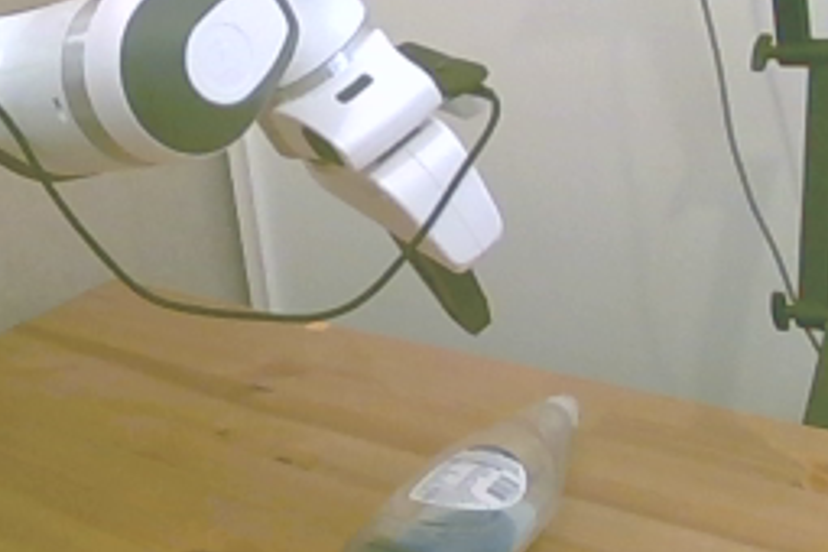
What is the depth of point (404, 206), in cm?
65.7
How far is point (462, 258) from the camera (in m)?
0.671
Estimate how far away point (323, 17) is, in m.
0.678
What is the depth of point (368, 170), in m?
0.665
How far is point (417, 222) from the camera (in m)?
0.660
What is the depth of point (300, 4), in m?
0.668
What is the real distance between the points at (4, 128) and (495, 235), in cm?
26.3
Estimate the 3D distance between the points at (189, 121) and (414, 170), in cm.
12.5
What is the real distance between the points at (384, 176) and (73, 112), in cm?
16.0
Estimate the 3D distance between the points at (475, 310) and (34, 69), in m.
0.313
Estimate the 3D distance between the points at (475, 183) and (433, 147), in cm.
2.9
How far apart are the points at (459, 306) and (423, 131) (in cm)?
15.9
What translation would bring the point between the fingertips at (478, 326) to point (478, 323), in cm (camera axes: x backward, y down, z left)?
1.1, -0.4, 0.1
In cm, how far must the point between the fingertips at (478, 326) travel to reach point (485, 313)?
1.5
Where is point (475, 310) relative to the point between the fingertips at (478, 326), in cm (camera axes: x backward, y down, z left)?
1.6, -1.2, 0.4
